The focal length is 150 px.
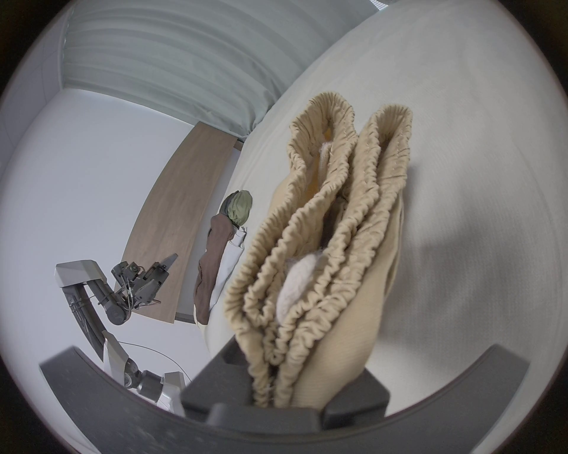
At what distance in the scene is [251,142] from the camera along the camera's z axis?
3.003ft

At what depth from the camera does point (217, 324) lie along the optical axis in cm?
37.7

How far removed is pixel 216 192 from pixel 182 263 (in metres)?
0.538

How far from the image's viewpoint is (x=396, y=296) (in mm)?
94

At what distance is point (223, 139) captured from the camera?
1.168 metres

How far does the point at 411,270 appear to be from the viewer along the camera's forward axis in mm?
92

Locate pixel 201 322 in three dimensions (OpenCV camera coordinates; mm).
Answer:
(-294, 341, 457)

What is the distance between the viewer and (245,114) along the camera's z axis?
104.5cm

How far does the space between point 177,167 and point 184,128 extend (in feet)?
1.485

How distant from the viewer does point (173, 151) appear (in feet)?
3.091

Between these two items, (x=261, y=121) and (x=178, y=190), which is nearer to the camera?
(x=178, y=190)

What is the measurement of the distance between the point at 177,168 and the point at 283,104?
0.821 m

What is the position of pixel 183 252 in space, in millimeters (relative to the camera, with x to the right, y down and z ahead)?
(-601, 146, 817)

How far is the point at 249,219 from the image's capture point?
1.408 feet

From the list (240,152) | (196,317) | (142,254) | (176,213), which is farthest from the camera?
(240,152)

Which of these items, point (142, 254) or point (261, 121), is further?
point (261, 121)

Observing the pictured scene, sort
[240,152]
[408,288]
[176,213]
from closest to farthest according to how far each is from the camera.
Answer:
[408,288] < [176,213] < [240,152]

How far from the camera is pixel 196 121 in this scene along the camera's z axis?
105.9cm

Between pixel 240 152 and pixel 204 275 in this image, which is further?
pixel 240 152

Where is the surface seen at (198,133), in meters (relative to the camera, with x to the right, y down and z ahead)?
(-0.703, -0.785, 1.057)

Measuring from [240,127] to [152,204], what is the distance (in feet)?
3.091

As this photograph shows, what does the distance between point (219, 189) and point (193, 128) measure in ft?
2.069

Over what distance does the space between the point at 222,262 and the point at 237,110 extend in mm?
1214
